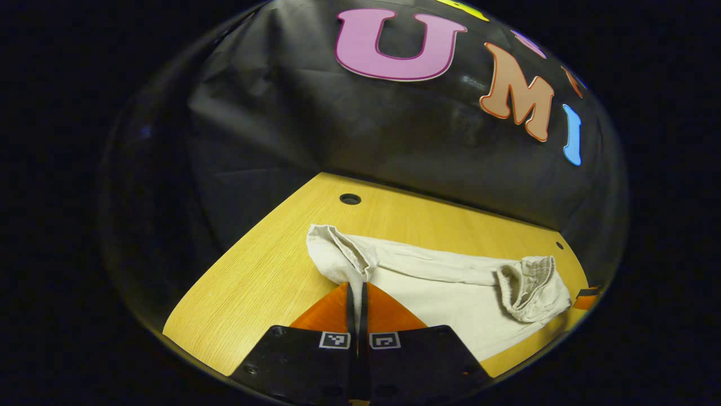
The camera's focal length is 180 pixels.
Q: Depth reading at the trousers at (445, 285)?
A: 24 cm from the camera.
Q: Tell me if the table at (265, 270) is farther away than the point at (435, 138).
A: No
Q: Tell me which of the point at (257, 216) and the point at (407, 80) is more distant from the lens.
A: It's the point at (257, 216).
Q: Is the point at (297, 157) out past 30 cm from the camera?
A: Yes
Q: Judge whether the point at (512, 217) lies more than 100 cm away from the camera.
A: No
